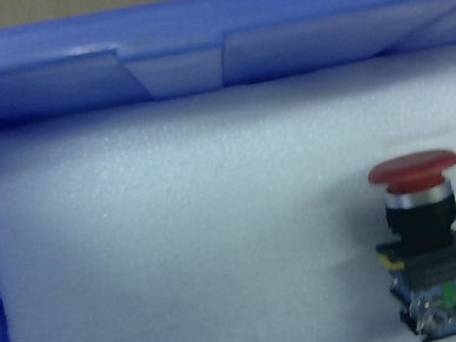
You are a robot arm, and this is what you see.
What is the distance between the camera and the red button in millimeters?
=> Roughly 236 mm
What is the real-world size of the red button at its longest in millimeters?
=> Roughly 35 mm
